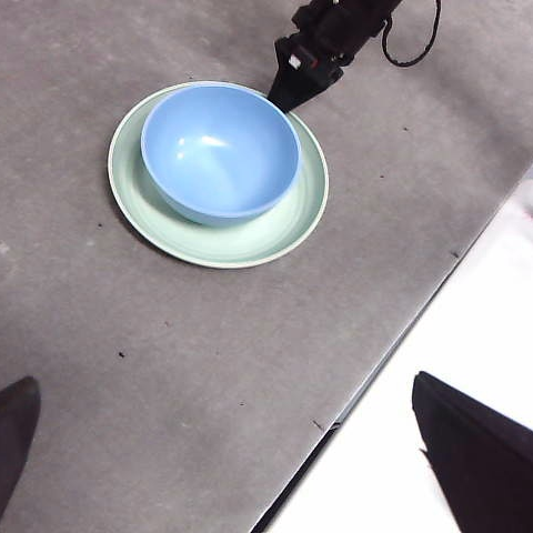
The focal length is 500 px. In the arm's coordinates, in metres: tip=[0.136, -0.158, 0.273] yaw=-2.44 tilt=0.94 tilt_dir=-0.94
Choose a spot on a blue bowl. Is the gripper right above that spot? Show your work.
Blue bowl: at (220, 149)
Going straight down, the gripper lands at: (194, 523)
Gap right in the picture ≈ 0.014 m
Gap up in the picture ≈ 0.330 m
Picture right, in the arm's axes = (cos(yaw), sin(yaw)) = (cos(-2.44), sin(-2.44)) = (-0.764, -0.645)
Picture up, in the arm's axes = (-sin(yaw), cos(yaw)) = (0.645, -0.764)
Move = gap right × picture right + gap up × picture up = 0.014 × (-0.764, -0.645) + 0.330 × (0.645, -0.764) = (0.202, -0.261) m
Goal = tip + move = (0.136, -0.158) + (0.202, -0.261) = (0.338, -0.419) m
Length of the move = √(0.202² + (-0.261)²) = 0.330 m
Lined up (within 0.02 m)? 0.330 ≥ 0.02, so no
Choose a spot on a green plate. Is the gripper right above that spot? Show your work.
Green plate: at (221, 242)
Going straight down, the gripper lands at: (194, 523)
Gap right in the picture ≈ 0.016 m
Gap up in the picture ≈ 0.218 m
Picture right, in the arm's axes = (cos(yaw), sin(yaw)) = (cos(-2.44), sin(-2.44)) = (-0.764, -0.645)
Picture up, in the arm's axes = (-sin(yaw), cos(yaw)) = (0.645, -0.764)
Move = gap right × picture right + gap up × picture up = 0.016 × (-0.764, -0.645) + 0.218 × (0.645, -0.764) = (0.128, -0.177) m
Goal = tip + move = (0.136, -0.158) + (0.128, -0.177) = (0.264, -0.335) m
Length of the move = √(0.128² + (-0.177)²) = 0.218 m
Lined up (within 0.02 m)? 0.218 ≥ 0.02, so no
